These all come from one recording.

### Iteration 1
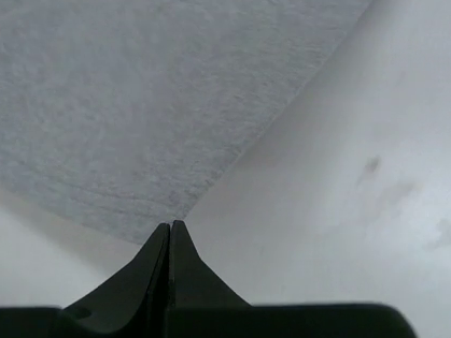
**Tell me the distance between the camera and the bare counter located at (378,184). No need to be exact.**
about 365mm

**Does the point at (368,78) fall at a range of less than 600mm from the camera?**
yep


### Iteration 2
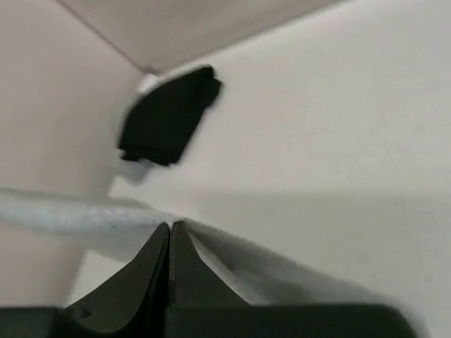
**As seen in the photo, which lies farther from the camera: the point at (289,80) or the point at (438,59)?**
the point at (289,80)

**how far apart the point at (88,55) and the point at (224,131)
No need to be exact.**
about 452mm

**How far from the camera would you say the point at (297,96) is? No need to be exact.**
about 680mm

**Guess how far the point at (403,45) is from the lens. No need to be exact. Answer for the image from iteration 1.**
about 396mm

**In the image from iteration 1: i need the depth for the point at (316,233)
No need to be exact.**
about 366mm

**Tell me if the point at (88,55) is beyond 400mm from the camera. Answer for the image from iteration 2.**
yep

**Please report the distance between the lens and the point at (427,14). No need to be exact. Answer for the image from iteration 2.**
about 595mm

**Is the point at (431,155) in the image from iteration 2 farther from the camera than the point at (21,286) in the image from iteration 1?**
yep

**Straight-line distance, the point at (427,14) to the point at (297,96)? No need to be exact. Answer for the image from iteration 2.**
about 203mm

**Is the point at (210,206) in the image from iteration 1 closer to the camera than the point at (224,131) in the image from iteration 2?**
yep

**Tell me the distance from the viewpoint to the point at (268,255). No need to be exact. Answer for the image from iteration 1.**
about 370mm

